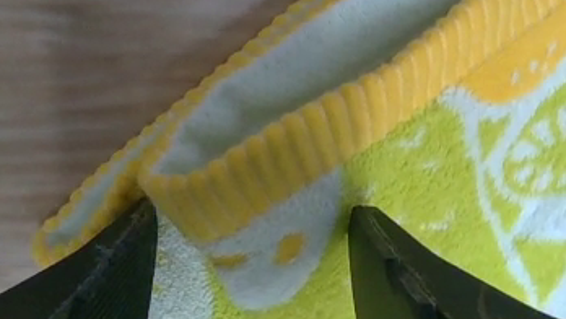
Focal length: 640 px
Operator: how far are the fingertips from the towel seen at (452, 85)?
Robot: Right now, the towel is 5.6 centimeters from the gripper tips.
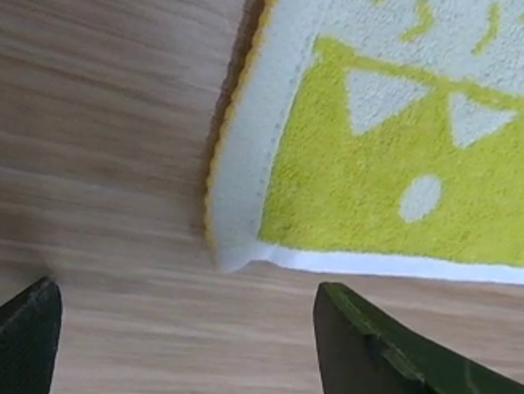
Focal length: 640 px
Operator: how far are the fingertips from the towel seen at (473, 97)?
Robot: Right now, the towel is 9.1 centimeters from the gripper tips.
